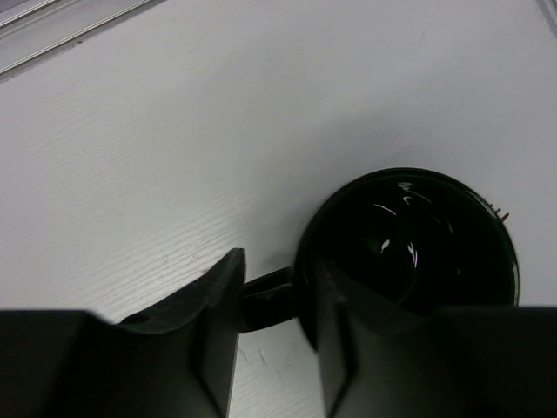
Between the spot at pixel (446, 161) and the spot at pixel (371, 96), how far is it? Measure in cm. No need to be exact.
7
Can you tell how far the spot at pixel (213, 137) is from the camera? Measure in cm. No need to be exact.
22
Please tell me the depth of the spot at pixel (131, 174) as seen from the camera. Measure in cm. No need to be exact.
22
